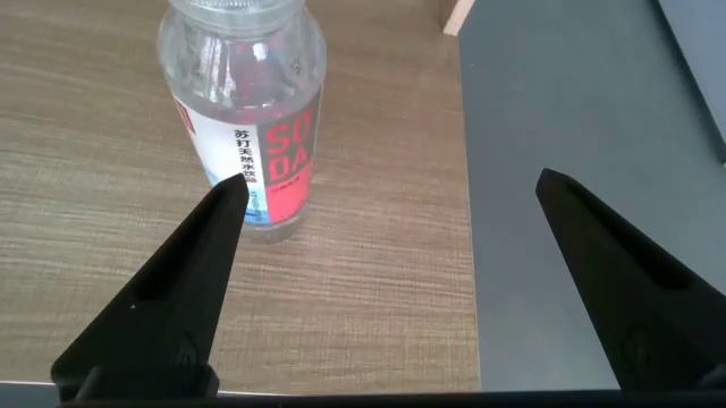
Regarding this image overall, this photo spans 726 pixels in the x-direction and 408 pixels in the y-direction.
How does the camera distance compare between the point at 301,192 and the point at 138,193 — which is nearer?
the point at 301,192

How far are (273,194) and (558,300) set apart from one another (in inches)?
44.09

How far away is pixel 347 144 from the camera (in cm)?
31.2

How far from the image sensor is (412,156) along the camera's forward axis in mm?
319

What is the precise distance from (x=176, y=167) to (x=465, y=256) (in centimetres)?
23.2

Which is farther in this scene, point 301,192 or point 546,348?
point 546,348

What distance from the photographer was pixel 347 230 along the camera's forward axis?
282mm

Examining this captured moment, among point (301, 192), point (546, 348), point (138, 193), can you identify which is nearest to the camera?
point (301, 192)

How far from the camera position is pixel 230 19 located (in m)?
0.105

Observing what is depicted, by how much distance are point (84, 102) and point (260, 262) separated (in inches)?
7.17

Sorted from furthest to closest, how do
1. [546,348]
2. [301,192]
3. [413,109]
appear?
[546,348], [413,109], [301,192]

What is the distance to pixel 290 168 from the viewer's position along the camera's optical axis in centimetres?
17.1

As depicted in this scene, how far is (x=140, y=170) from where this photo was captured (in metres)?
0.268

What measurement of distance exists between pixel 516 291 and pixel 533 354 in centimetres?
16.8

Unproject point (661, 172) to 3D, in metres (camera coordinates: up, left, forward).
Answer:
(0.109, -1.102, 1.342)

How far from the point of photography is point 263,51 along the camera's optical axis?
4.58 inches

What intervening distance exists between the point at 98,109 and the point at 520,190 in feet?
3.780

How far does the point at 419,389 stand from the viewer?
0.245m

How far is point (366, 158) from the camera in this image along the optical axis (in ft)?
1.019

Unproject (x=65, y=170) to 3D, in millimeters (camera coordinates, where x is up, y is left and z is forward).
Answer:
(22, 207, 256)

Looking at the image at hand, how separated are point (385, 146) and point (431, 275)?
115 mm

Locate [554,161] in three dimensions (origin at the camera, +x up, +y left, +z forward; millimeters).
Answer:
(141, -662, 1264)

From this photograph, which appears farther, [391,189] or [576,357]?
[576,357]
